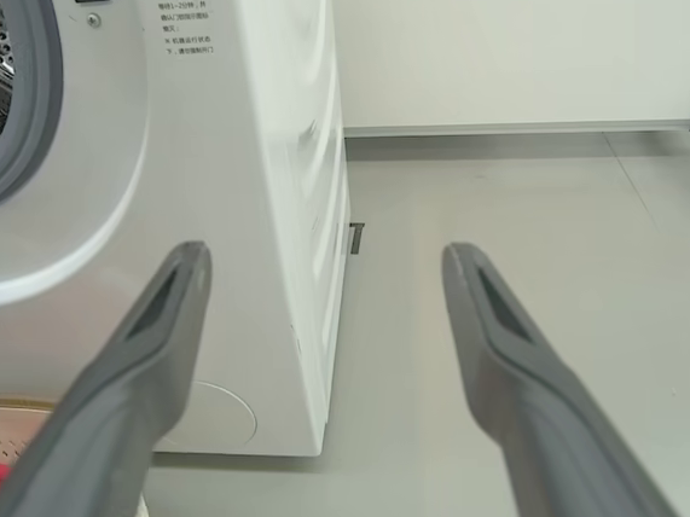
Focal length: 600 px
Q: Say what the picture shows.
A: Two grey gripper fingers reach over a pale floor beside a white front-loading washing machine.
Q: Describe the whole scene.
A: A white front-loading washing machine stands on the left, with part of its round door and some printed Chinese text in view. To its right is an open stretch of pale grey floor leading to a plain white surface at the back. Two grey gripper fingers extend in from the bottom, and part of a pinkish perforated object shows at the lower left.
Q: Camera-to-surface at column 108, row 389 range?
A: 76 millimetres
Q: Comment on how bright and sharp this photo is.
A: The photo is brightly and evenly lit, though fine details look a little soft.
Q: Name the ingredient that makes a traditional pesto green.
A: Fresh basil
